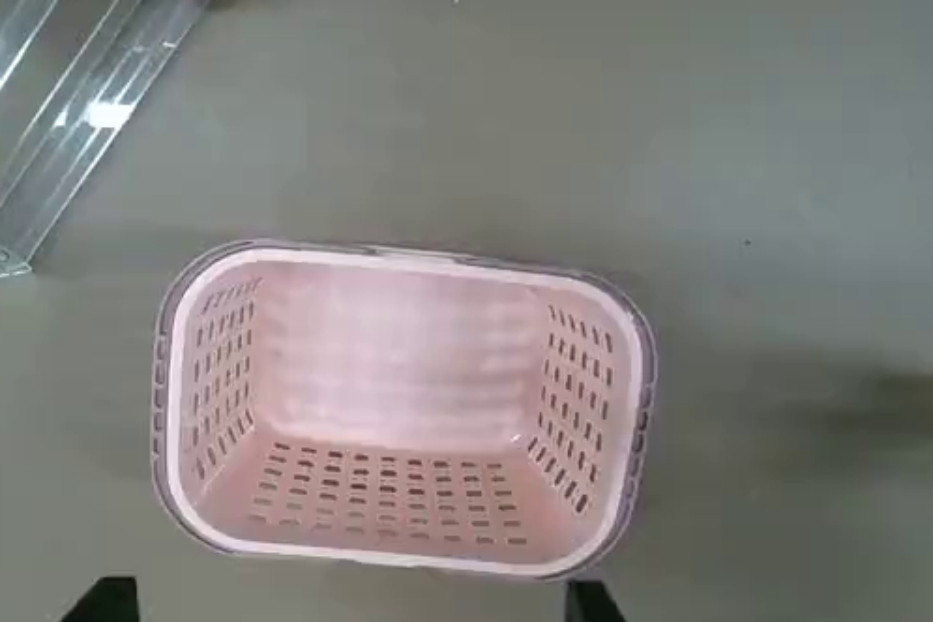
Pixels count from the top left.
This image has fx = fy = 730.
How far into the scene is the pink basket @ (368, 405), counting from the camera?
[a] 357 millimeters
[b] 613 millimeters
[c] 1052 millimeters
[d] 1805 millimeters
[b]
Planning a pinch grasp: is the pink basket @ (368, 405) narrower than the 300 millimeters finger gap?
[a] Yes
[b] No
[a]
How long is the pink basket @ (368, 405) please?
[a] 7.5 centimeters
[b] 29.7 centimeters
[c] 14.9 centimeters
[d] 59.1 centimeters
[b]
